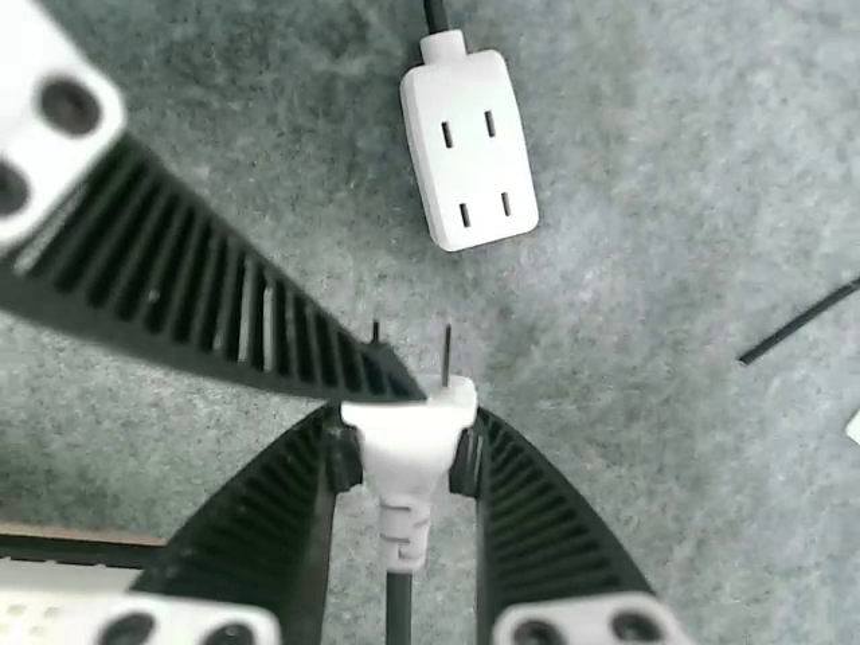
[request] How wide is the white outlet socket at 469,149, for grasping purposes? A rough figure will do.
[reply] ~3 cm
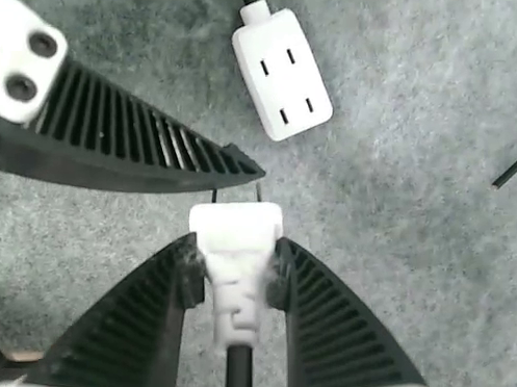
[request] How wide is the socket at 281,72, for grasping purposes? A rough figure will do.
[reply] ~3 cm
